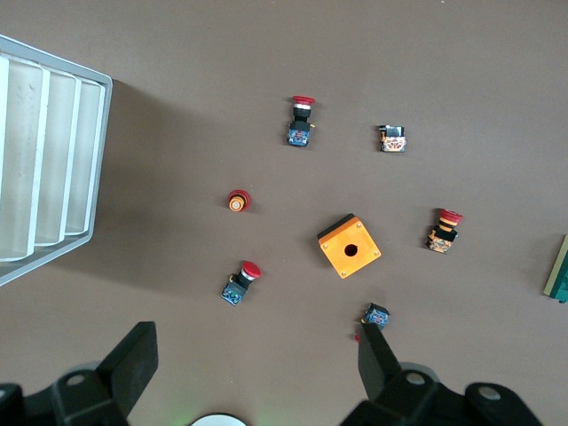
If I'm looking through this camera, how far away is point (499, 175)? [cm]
about 61.1 centimetres
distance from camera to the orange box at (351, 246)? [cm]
about 57.6 centimetres
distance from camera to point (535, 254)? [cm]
about 64.5 centimetres
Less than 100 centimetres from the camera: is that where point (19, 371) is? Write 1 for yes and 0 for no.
1
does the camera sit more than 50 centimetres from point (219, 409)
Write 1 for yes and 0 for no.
1
